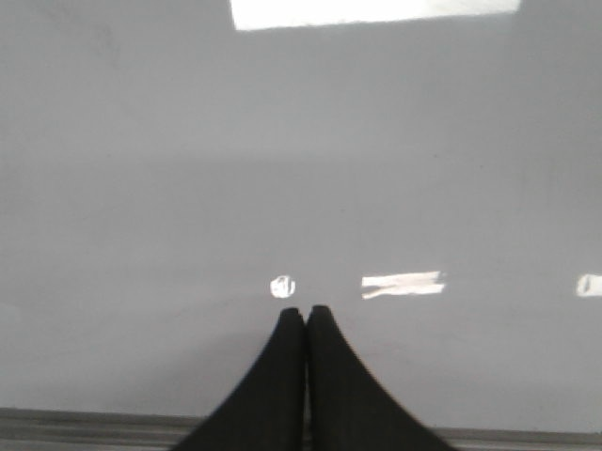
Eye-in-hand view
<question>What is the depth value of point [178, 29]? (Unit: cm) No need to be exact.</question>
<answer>roughly 15cm</answer>
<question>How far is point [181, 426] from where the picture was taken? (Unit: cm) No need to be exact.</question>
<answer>roughly 14cm</answer>
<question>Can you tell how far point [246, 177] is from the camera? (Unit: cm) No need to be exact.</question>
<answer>roughly 15cm</answer>
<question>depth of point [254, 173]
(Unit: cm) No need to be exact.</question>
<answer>roughly 15cm</answer>
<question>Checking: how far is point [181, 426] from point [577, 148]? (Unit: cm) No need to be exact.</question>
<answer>roughly 15cm</answer>
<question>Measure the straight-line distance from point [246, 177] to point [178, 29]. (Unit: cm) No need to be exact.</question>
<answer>roughly 5cm</answer>
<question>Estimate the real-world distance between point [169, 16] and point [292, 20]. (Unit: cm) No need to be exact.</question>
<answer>roughly 4cm</answer>
